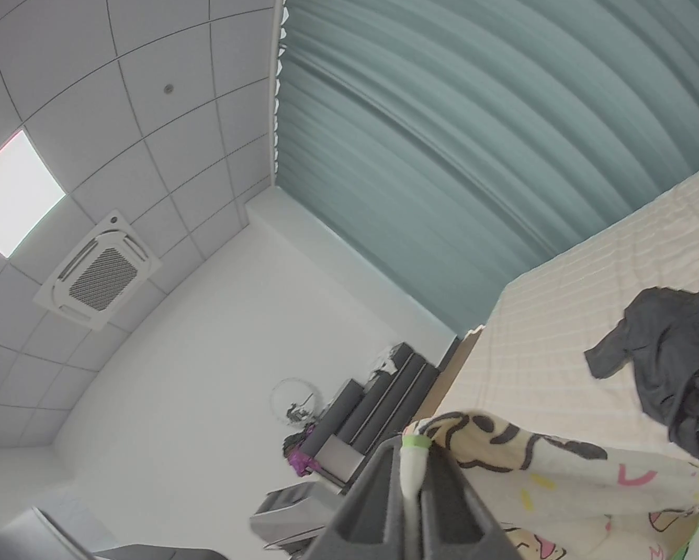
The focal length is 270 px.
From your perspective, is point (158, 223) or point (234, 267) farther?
point (234, 267)

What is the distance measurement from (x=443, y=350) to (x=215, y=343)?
8.287ft

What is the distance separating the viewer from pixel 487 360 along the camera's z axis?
3.872ft

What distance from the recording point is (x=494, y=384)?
0.983 meters

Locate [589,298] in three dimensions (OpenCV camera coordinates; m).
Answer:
(0.882, 0.056, 0.758)

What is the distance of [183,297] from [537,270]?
135.49 inches

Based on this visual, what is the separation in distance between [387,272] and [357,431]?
5.533ft

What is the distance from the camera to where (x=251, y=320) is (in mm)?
3001

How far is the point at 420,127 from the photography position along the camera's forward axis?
155.5cm

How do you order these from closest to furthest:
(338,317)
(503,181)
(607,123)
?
(607,123) → (503,181) → (338,317)

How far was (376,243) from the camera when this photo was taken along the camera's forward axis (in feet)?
9.025

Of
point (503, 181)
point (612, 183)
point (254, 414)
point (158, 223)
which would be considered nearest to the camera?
point (612, 183)

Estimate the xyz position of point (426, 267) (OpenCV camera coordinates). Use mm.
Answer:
(716, -118, 2481)

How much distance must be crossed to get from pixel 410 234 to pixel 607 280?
1695 mm

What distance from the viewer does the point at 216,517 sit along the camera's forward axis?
212.4 centimetres

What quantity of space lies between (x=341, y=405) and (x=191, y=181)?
96.40 inches

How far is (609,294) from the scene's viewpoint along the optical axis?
2.154ft

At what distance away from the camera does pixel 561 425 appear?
52.6 centimetres

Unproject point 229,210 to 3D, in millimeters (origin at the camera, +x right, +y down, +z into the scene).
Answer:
(-1356, -778, 2972)

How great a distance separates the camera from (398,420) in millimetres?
2468

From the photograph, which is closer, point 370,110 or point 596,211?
point 596,211

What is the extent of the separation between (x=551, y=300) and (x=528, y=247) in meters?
0.697

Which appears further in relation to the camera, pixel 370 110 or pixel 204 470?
pixel 204 470
